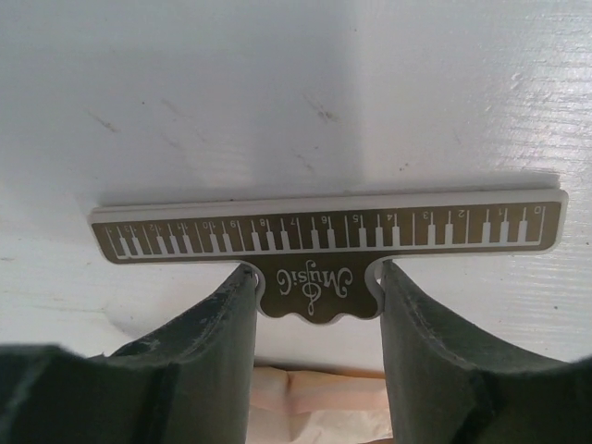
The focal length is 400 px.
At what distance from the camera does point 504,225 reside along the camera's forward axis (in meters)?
0.117

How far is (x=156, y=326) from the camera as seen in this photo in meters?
0.208

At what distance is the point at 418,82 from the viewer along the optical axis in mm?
92

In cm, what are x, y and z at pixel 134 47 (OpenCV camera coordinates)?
(-3.7, -4.1, 9.6)

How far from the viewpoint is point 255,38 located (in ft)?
0.295

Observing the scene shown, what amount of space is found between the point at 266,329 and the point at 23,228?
109 mm

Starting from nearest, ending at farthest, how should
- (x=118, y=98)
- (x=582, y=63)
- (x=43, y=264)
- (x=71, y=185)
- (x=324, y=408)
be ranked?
(x=582, y=63)
(x=118, y=98)
(x=71, y=185)
(x=43, y=264)
(x=324, y=408)

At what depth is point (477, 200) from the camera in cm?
11.3

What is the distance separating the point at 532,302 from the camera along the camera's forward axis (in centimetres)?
15.3

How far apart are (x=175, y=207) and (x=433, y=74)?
88 mm

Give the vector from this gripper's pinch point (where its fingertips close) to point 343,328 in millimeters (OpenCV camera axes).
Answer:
(13, 33, 38)

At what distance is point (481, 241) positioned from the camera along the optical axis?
121 mm

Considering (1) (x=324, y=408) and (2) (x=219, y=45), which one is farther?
(1) (x=324, y=408)

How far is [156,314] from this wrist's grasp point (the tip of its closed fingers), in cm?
9.6

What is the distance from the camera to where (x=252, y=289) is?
122 millimetres

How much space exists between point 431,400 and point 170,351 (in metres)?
0.049

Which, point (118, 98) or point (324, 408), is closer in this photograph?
point (118, 98)

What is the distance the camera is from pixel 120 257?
145 millimetres

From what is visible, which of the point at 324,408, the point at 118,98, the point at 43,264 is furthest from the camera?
the point at 324,408

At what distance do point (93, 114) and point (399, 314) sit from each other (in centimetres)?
9.8

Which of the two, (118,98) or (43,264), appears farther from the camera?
(43,264)

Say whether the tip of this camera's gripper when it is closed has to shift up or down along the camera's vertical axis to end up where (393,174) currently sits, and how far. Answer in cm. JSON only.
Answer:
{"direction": "up", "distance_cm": 3.1}

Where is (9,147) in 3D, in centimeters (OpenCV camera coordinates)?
(-8.6, -2.2, 12.5)

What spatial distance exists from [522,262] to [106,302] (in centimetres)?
18.1

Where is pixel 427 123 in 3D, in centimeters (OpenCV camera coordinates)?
(3.4, -2.5, 9.9)

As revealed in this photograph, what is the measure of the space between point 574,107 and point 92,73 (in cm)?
11.8

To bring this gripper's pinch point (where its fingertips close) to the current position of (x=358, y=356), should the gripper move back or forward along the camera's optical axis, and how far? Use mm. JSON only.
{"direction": "forward", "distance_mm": 59}
